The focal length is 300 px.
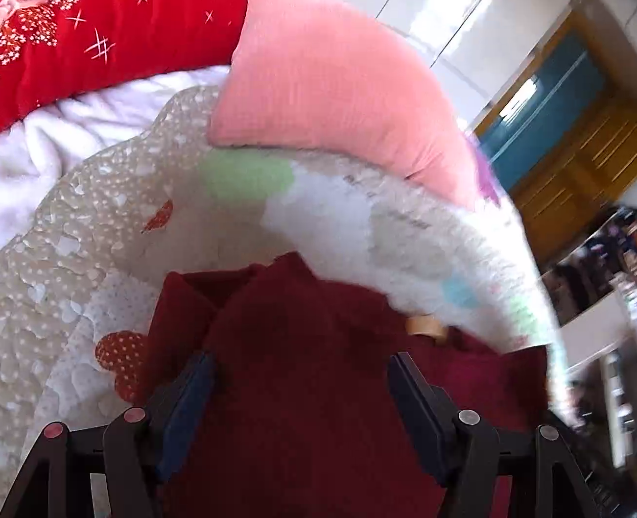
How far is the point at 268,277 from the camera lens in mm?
155

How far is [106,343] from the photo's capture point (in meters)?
0.13

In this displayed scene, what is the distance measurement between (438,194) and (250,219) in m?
0.31

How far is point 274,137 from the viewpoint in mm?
280

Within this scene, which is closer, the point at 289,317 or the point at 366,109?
the point at 289,317

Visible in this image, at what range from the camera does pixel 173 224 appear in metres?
0.20

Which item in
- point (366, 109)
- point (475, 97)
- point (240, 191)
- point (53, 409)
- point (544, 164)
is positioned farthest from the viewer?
point (544, 164)

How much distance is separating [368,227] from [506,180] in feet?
10.74

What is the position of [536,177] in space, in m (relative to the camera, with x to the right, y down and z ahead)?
(2.208, -0.866, 2.401)

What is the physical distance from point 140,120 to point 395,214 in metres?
0.30

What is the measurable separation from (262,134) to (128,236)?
160 millimetres

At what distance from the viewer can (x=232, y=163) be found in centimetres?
26.4

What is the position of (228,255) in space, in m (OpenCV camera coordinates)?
(-0.064, -0.003, 0.210)

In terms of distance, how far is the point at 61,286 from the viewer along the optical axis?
0.13m

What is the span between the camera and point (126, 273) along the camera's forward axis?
6.42 inches

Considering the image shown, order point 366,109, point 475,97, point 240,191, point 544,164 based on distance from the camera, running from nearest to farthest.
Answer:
point 240,191
point 366,109
point 475,97
point 544,164

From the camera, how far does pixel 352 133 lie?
310mm

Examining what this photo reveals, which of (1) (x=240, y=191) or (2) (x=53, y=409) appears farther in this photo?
(1) (x=240, y=191)

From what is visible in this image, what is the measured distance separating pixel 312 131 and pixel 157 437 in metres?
0.29

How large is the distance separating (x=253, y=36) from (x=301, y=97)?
12.3 cm

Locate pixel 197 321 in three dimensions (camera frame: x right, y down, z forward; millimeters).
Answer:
(-61, 31, 143)

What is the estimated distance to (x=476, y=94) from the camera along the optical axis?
60.41 inches

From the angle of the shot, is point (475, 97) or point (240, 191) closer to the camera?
point (240, 191)
